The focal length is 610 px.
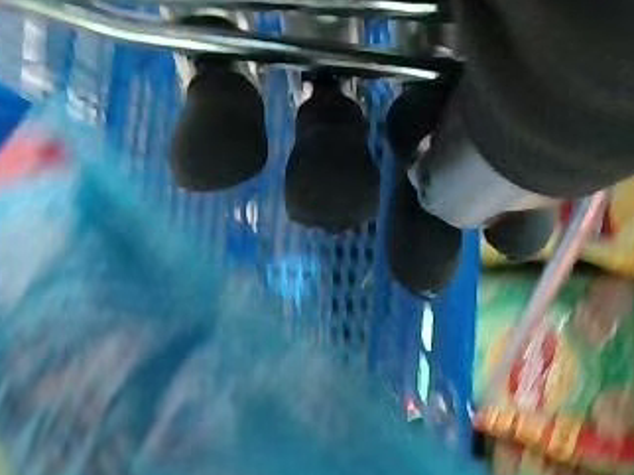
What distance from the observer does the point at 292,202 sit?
126 mm

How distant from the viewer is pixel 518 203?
0.10 meters

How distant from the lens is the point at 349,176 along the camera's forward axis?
0.12m

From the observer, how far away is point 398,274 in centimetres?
13.4

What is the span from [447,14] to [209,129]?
0.05m

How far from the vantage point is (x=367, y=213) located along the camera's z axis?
0.409 feet

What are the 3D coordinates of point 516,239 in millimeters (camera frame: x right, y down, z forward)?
(41, 0, 125)

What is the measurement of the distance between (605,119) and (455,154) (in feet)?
0.10

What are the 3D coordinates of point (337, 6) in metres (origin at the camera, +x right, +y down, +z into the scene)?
(0.004, -0.039, 0.105)

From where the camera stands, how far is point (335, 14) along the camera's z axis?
0.355 feet

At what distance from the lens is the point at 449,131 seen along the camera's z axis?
9.3cm

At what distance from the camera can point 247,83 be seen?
120 mm

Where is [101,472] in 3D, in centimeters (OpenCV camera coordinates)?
(-4.5, 4.9, 13.0)

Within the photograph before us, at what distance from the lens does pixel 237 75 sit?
0.12 metres

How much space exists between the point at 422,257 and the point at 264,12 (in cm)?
5.8

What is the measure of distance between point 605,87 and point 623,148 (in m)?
0.01
